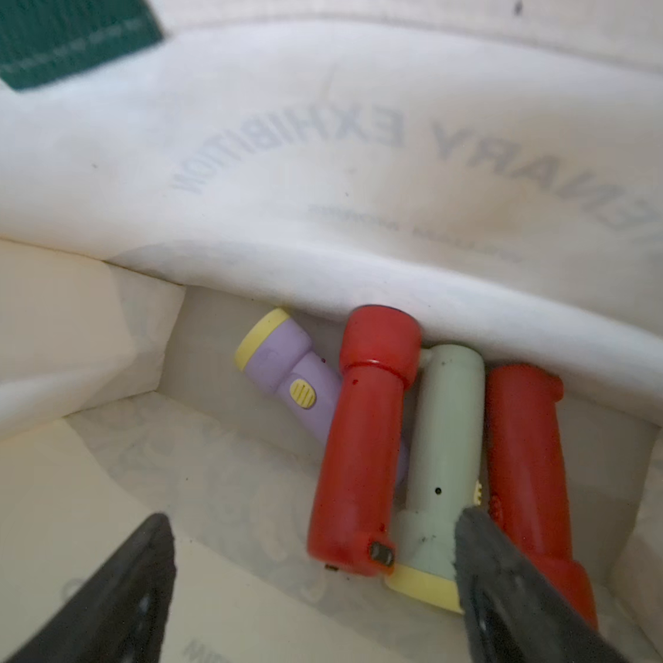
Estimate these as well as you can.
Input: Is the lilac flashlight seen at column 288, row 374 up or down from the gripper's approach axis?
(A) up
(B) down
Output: (B) down
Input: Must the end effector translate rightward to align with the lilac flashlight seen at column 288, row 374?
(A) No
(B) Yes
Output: (A) No
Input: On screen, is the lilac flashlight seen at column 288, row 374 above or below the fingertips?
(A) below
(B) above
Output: (B) above
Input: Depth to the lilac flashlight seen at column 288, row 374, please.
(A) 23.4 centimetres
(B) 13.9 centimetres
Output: (A) 23.4 centimetres
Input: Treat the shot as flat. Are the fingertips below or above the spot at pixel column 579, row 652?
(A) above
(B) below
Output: (A) above
